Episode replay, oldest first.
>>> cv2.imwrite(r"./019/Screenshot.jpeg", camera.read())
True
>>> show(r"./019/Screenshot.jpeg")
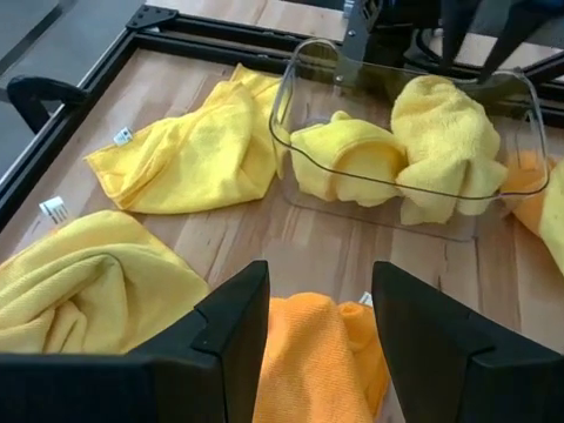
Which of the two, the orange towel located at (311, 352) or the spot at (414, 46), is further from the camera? the spot at (414, 46)
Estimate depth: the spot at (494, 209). 14.5 inches
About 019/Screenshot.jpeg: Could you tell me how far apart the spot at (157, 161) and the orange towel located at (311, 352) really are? 10.5 inches
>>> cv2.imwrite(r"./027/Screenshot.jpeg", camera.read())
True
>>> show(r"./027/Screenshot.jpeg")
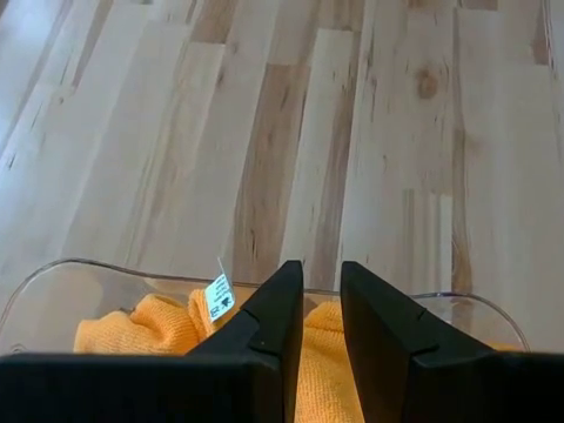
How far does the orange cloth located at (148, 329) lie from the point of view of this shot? 8.5 inches
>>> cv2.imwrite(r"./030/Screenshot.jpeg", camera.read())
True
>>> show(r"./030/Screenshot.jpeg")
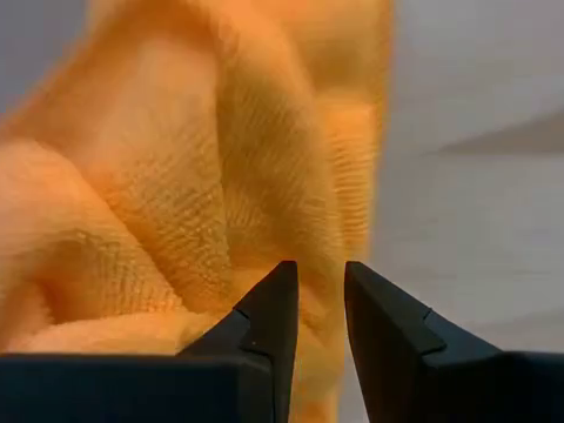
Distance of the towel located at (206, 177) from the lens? 3.9 inches
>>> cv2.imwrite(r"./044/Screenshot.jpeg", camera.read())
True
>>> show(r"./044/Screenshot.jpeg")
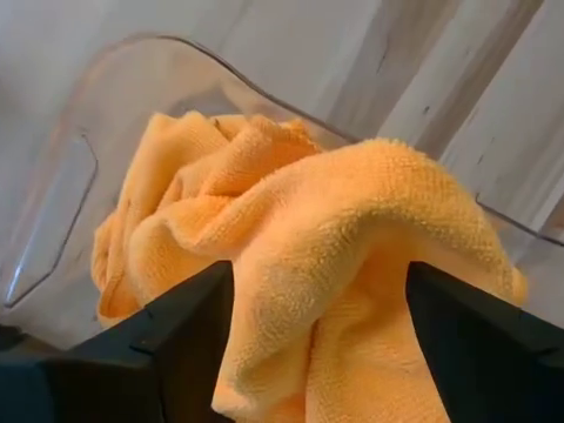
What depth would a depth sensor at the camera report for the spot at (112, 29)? 9.1 inches
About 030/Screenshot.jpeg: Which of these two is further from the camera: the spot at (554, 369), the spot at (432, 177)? the spot at (432, 177)
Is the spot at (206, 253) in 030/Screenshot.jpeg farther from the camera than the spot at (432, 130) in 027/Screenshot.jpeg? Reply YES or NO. NO
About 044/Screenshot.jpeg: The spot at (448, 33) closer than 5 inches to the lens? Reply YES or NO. NO
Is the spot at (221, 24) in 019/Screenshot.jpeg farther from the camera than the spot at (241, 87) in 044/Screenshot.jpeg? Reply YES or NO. YES
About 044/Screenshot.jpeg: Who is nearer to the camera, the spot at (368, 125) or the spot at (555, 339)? the spot at (555, 339)
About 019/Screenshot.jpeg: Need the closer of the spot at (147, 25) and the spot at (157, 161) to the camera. the spot at (157, 161)
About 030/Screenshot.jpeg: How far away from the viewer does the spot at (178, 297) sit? 4.1 inches
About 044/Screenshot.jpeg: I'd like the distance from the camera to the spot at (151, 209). 7.2 inches
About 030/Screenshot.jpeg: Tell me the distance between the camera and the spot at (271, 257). 4.5 inches
